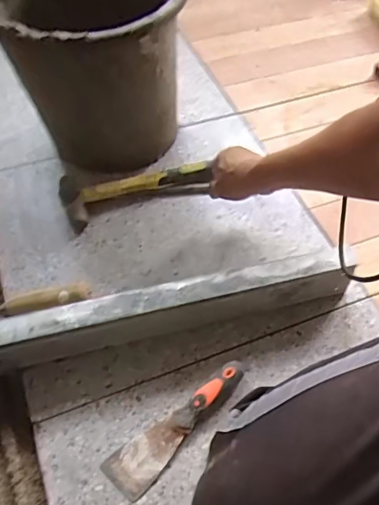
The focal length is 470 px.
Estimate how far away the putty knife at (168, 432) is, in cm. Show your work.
Edge pixels: (114, 486), (238, 362)
Real size across the line of sight ≈ 22.0 cm
Apparent size = √((238 - 114)² + (486 - 362)²) = 175 px
Depth = focal length × real size / apparent size = 470 × 22.0 / 175 = 59.1 cm
